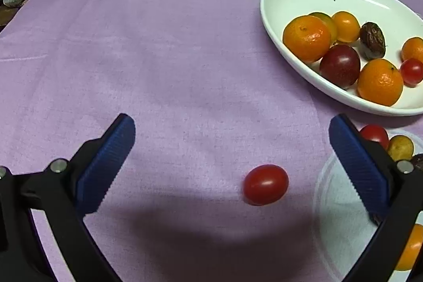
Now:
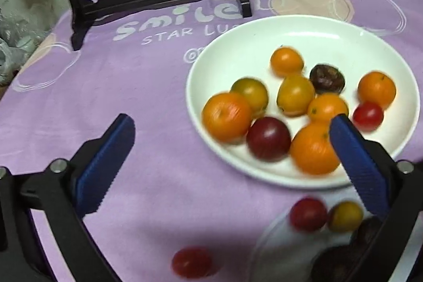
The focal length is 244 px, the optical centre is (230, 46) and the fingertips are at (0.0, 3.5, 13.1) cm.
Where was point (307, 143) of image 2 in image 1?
[377, 73]
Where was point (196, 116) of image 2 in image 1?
[275, 34]
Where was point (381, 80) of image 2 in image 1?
out of view
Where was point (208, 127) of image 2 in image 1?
[289, 43]
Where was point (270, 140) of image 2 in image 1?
[345, 66]
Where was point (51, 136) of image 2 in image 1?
[87, 42]
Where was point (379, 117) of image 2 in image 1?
[422, 74]
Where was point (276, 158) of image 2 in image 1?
[344, 86]
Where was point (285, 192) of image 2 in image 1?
[354, 115]
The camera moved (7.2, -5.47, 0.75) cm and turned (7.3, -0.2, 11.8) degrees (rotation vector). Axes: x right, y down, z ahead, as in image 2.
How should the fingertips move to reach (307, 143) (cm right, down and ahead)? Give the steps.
Match in image 1: (377, 73)
Lens distortion: too large to triangulate
Depth ≈ 16.7 cm
Right of the camera ≈ 5.7 cm
Down from the camera ≈ 7.3 cm
From the fingertips = (right, down, depth) - fingertips = (5.7, 7.3, 16.7) - (0.0, 3.5, 13.1) = (5.7, 3.8, 3.6) cm
Is that point where the fingertips would close? no
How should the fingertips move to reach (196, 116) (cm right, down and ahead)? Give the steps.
Match in image 1: (275, 34)
Lens distortion: small
Without the rotation = (275, 34) rotated by (-7.3, 0.2, -11.8) degrees = (276, 56)
Disparity in x = 276 - 196 = 80 px
Pixels from centre = 276 - 230 = 46 px
Depth = (focal length × move right - pixels from centre × move ahead) / disparity = (244 × 7.2 - 46 × 0.75) / 80 = (1756.8 - 34.5) / 80 = 1722.3 / 80 = 21.5 cm
Right of the camera ≈ -3.2 cm
Down from the camera ≈ 6.5 cm
From the fingertips = (right, down, depth) - fingertips = (-3.2, 6.5, 21.5) - (0.0, 3.5, 13.1) = (-3.2, 3.0, 8.4) cm
Is that point where the fingertips would close? no
